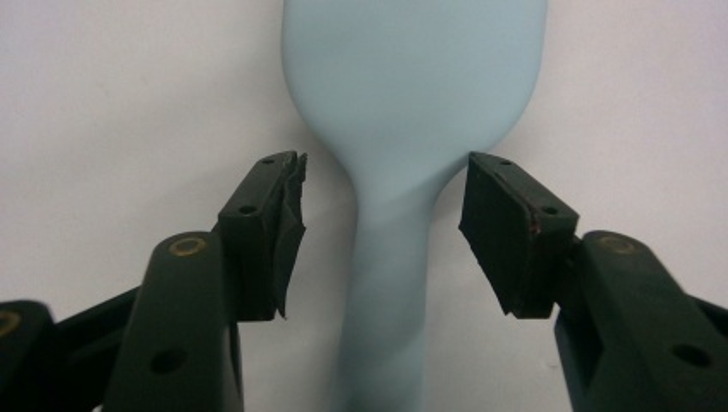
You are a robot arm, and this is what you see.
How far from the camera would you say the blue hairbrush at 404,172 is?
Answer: The blue hairbrush at 404,172 sits about 10.4 centimetres away.
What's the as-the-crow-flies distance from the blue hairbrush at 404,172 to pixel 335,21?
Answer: It comes to 4.5 centimetres.
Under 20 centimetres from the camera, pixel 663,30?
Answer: Yes
